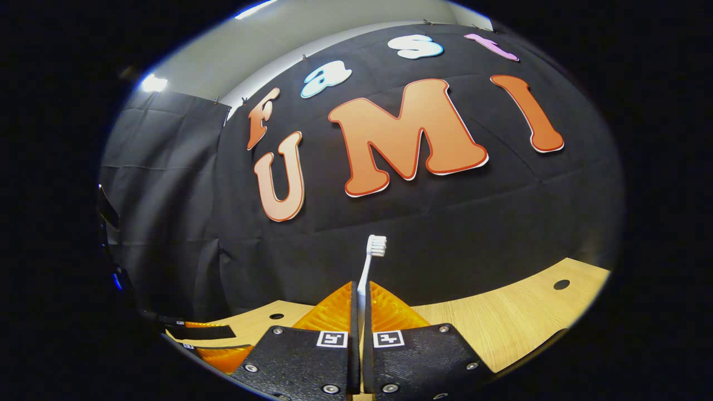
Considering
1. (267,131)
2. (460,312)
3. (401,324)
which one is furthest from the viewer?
(267,131)

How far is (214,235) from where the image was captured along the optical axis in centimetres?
63.7

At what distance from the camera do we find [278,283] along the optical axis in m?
0.584

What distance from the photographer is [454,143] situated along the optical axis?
33.7cm

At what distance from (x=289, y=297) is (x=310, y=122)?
726 mm

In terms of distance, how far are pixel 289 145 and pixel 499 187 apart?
63.5cm

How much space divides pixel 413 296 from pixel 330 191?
39.7 centimetres

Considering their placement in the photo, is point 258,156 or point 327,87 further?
point 258,156

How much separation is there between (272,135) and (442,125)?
23.83 inches

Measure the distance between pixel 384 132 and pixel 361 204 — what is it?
0.710 feet

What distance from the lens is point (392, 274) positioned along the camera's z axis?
425 mm

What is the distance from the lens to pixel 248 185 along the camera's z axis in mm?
654

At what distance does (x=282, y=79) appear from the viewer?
638 millimetres

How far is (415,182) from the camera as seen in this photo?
38.8 cm

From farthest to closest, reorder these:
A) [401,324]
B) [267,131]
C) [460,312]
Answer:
[267,131]
[460,312]
[401,324]

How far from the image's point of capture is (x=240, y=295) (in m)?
0.599

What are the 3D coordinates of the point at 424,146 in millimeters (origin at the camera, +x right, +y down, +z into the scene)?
(153, -154, 369)

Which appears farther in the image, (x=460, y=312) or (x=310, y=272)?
(x=310, y=272)

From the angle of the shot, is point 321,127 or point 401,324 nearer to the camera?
point 401,324

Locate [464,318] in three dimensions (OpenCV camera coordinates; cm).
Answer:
(24.8, 29.9, 27.6)

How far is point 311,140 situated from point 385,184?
28.7cm

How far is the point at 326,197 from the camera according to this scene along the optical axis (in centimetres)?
49.0

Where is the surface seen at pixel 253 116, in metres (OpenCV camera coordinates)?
(-0.538, -0.522, 0.695)
